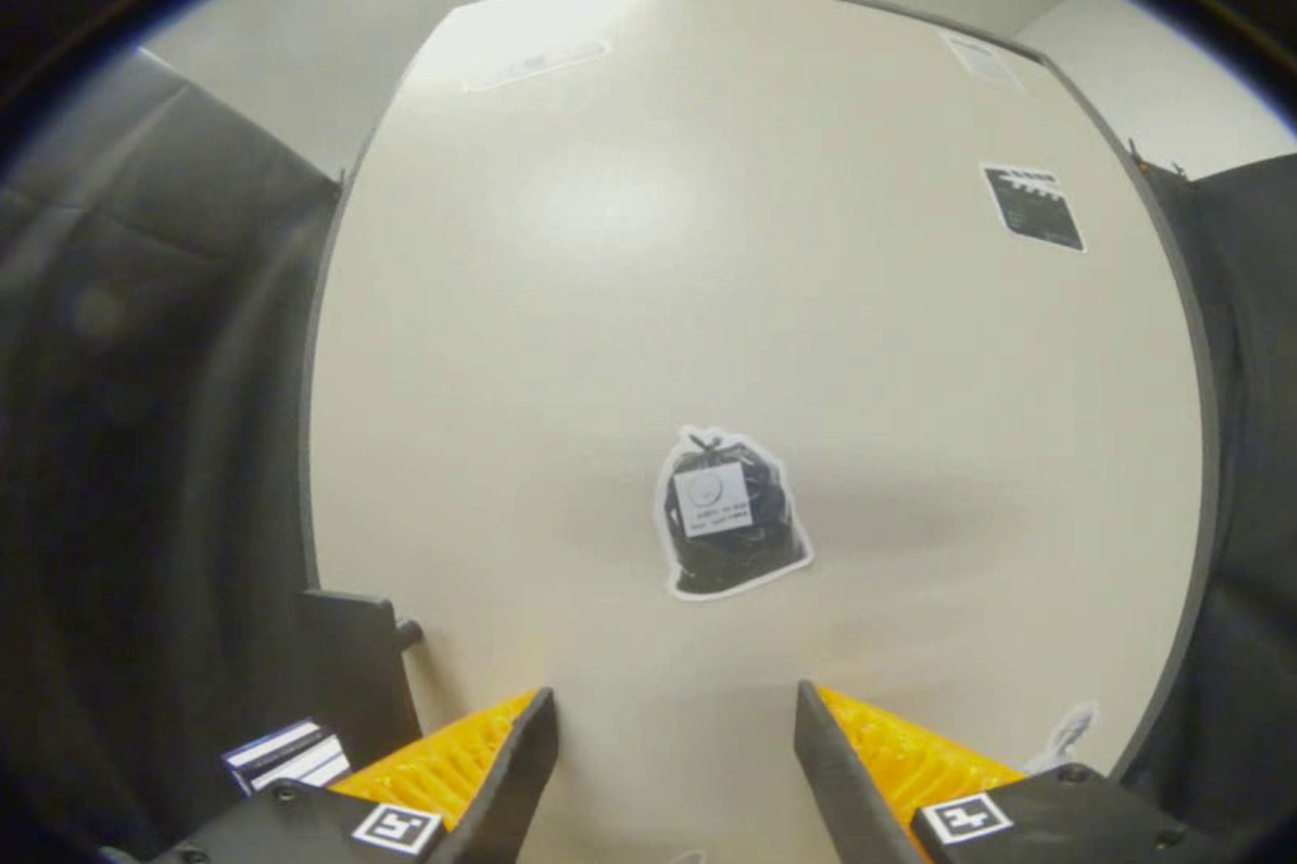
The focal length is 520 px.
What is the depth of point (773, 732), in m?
0.15
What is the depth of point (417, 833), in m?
0.06
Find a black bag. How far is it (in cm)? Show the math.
Position in the image: (729, 558)
Edge pixels: (667, 527), (783, 485)
Size in the image = √((783 − 667)² + (527 − 485)²) = 123 px
Actual size ≈ 3.7 cm
Depth = focal length × actual size ÷ size in the image = 520 × 3.7 ÷ 123 = 15.6 cm
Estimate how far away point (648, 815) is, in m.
0.15
